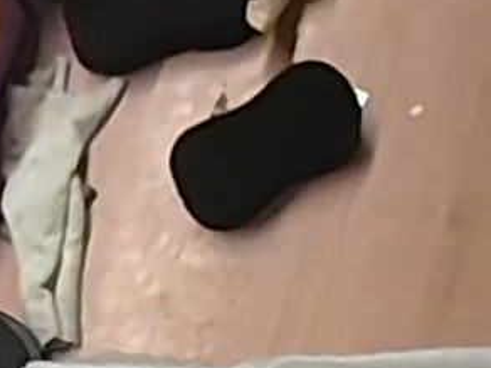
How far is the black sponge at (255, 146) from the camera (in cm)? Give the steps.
Edges: (182, 203), (356, 93)
Actual size ≈ 13.3 cm
Size in pixels = √((356 − 182)² + (203 − 93)²) = 206 px
Focal length ≈ 1070 px
Distance from the camera = focal length × actual size / size in pixels = 1070 × 13.3 / 206 = 69.1 cm
